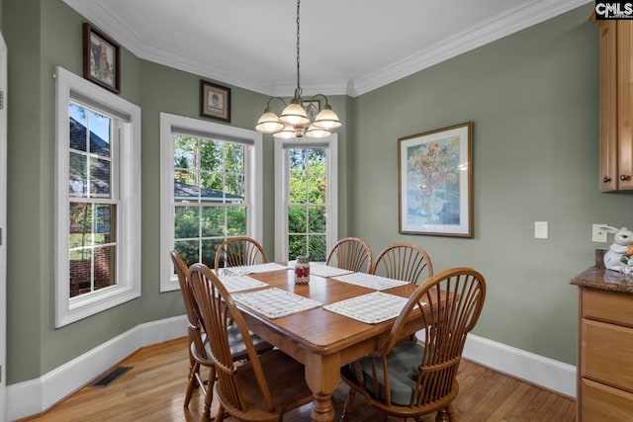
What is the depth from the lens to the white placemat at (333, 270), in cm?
241.2
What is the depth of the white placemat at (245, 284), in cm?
202.7
